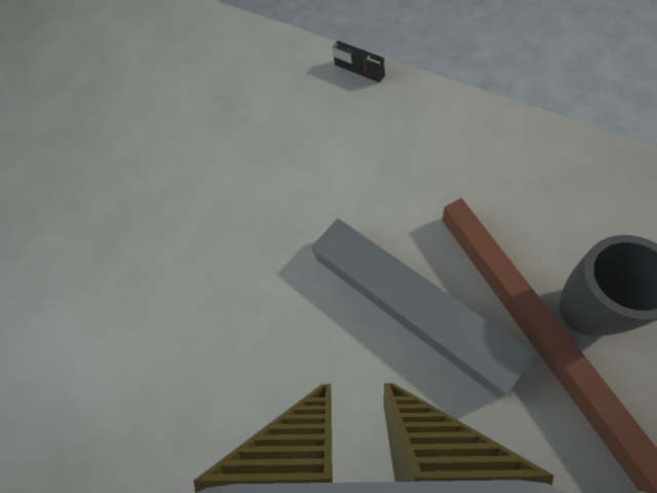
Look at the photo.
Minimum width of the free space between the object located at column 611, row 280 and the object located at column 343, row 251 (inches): 1.3 in
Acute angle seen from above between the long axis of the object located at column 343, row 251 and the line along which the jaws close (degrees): 42 deg
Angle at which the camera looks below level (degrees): 63 deg
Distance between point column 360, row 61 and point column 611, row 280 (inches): 10.7 in
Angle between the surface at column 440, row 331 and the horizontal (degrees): 0 deg
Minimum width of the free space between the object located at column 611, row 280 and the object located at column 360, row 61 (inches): 9.3 in
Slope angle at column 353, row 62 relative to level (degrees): 90 deg
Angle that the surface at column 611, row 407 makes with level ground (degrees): 0 deg
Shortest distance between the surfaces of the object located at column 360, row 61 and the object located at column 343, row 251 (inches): 6.2 in
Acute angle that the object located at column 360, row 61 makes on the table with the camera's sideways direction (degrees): 36 deg
